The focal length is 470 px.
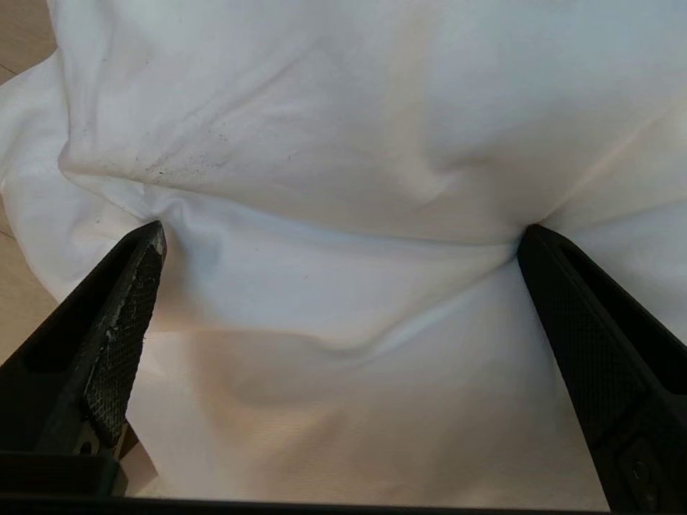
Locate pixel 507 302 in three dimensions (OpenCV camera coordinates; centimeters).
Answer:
(4.2, 1.2, 12.6)

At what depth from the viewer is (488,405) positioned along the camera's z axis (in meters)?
0.14

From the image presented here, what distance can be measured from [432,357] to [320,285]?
3.8 centimetres

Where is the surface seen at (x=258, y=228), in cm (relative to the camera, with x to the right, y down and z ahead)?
(-2.3, -0.8, 12.5)

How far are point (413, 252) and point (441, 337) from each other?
0.03 m

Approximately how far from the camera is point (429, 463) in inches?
5.69

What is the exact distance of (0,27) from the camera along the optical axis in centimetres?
48.8

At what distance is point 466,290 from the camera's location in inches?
5.03

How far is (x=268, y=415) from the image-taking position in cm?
14.6

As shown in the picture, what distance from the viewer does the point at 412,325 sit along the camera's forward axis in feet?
0.43

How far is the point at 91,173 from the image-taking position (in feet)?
0.40

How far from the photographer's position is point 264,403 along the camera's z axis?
0.14 meters

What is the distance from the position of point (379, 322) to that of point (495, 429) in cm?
4.9

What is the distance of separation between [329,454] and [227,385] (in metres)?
0.04

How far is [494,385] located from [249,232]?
8.0cm

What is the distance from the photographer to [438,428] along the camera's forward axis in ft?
0.46

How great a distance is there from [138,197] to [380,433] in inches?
3.90

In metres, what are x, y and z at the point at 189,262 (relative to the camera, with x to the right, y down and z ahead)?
(-0.044, 0.001, 0.129)
